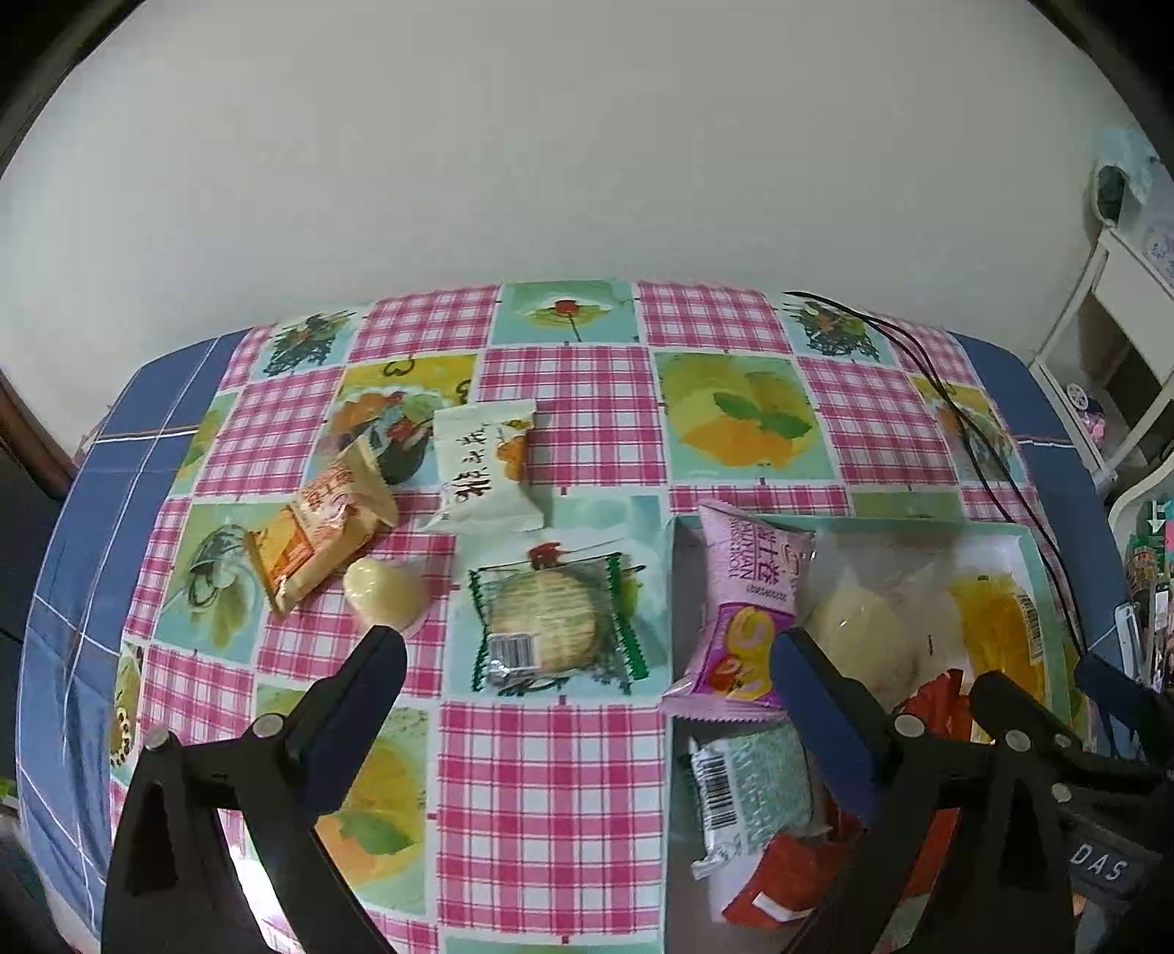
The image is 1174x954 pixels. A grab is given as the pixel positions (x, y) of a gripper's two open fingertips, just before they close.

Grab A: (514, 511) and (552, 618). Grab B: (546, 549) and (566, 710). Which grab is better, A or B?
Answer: B

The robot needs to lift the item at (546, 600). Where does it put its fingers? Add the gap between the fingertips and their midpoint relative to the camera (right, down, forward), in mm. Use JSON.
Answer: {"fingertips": [[548, 557], [557, 701]], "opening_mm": 75, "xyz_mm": [-16, 60, 218]}

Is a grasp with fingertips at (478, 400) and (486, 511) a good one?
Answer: No

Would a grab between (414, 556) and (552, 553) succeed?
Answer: No

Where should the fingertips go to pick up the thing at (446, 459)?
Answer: [[423, 474], [547, 462]]

